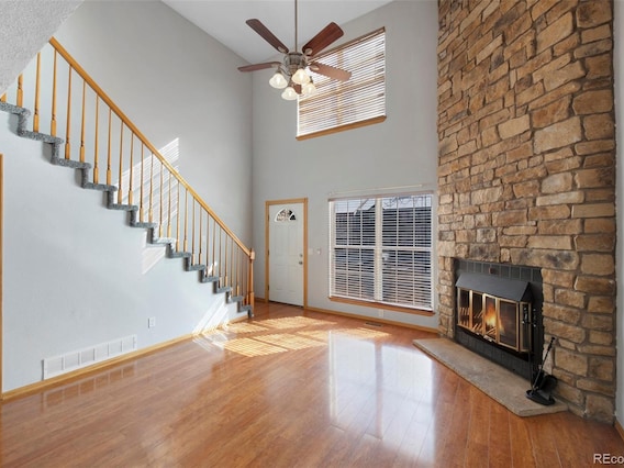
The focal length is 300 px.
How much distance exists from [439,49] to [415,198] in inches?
80.1

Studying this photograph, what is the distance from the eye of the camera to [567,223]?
8.21 ft

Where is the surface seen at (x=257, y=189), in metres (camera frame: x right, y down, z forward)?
(-1.16, -0.95, 6.52)

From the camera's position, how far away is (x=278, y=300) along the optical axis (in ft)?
20.6

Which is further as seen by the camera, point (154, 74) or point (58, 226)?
point (154, 74)

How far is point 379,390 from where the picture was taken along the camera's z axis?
9.26 feet

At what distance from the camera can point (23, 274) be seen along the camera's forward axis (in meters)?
2.72

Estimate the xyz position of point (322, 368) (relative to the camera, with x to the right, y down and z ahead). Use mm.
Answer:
(113, 1450, 3281)

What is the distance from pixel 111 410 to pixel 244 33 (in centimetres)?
596

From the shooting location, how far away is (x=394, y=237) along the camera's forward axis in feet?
16.0

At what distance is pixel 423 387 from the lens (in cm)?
287

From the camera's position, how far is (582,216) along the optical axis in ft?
7.89

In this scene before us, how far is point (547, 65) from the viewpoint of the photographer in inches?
104

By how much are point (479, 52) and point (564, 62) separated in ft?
3.73

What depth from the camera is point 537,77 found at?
273 cm

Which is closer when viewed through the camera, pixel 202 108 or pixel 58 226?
pixel 58 226

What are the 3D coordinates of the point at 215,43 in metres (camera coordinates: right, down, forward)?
(-1.81, -3.59, 5.74)

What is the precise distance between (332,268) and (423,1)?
435 cm

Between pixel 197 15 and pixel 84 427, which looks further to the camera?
pixel 197 15

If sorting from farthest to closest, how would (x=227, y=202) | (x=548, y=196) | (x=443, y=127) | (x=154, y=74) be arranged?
(x=227, y=202)
(x=154, y=74)
(x=443, y=127)
(x=548, y=196)

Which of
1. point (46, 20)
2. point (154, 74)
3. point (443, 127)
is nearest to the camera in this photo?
point (46, 20)

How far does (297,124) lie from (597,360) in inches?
212

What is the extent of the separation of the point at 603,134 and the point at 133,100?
216 inches
